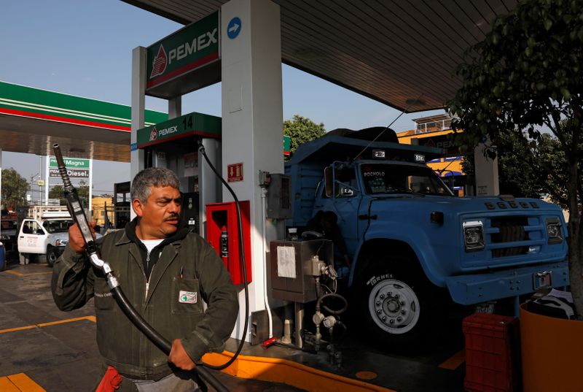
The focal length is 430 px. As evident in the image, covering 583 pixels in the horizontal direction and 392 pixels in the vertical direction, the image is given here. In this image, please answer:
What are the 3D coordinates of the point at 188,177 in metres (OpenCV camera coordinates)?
(-1.83, -0.32, 7.65)

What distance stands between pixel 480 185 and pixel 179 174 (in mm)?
7233

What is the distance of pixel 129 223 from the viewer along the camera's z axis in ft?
7.85

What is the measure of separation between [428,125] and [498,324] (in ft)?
172

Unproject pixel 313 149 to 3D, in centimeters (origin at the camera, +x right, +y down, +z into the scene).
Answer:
(33, -70, 645)

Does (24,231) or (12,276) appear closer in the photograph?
(12,276)

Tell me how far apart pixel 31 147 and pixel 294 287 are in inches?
716

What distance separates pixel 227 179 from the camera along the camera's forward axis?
5602 millimetres

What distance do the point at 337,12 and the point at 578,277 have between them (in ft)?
19.3

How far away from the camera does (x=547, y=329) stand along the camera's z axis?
298 cm

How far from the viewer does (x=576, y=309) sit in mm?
3254

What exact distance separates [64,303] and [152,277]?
0.54m

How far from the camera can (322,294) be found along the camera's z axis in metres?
4.88

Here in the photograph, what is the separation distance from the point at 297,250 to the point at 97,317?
108 inches

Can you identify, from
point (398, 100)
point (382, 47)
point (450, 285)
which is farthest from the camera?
point (398, 100)

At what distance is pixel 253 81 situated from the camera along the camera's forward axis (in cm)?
523

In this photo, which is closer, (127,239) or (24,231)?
(127,239)

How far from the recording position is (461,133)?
342 cm

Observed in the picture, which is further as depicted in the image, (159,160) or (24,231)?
(24,231)

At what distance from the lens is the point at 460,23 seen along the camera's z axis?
320 inches

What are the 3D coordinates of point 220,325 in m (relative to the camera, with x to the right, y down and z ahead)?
(-0.34, 0.62, 2.07)

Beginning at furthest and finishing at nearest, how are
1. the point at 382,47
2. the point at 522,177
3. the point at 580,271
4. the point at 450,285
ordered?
the point at 522,177
the point at 382,47
the point at 450,285
the point at 580,271

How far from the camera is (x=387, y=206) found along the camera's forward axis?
5266 millimetres
